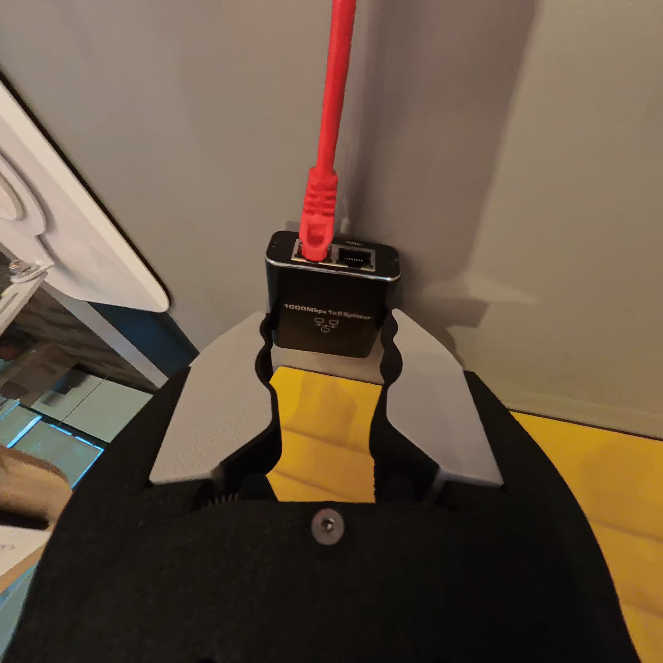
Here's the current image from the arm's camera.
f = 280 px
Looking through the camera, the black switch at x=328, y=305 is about 0.12 m away.
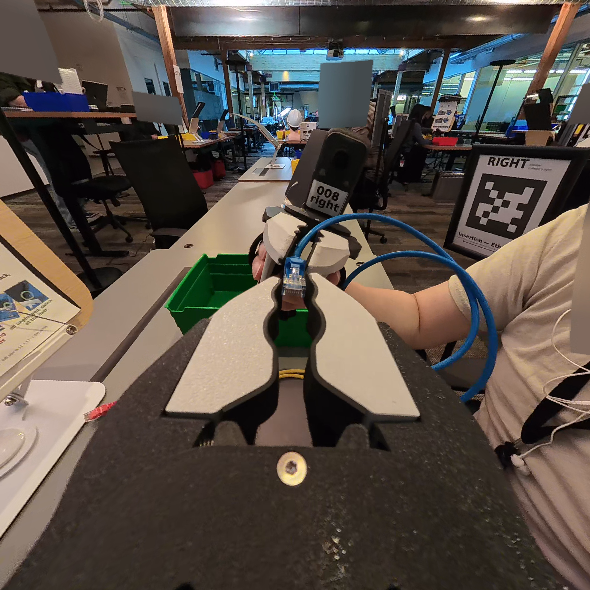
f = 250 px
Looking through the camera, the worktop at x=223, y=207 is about 1.34 m away.
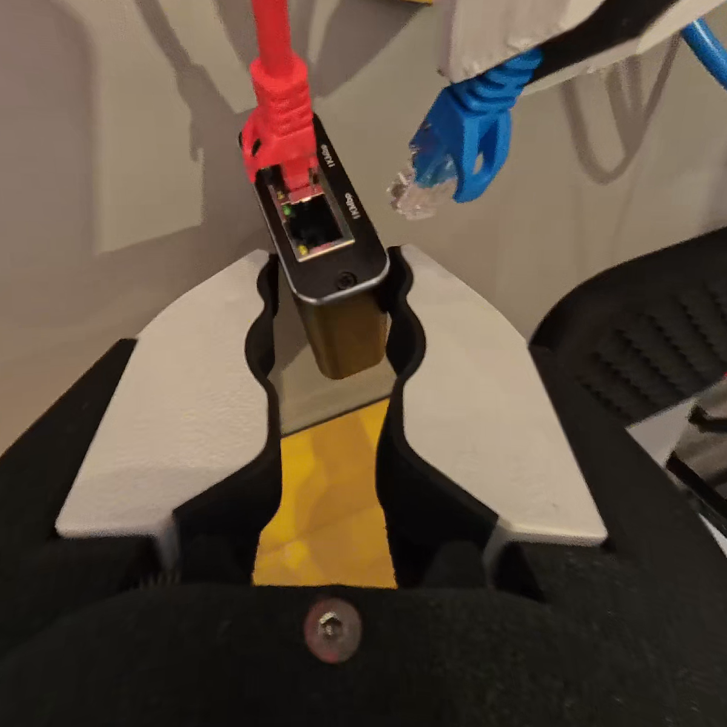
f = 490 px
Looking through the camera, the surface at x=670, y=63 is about 0.19 m away.
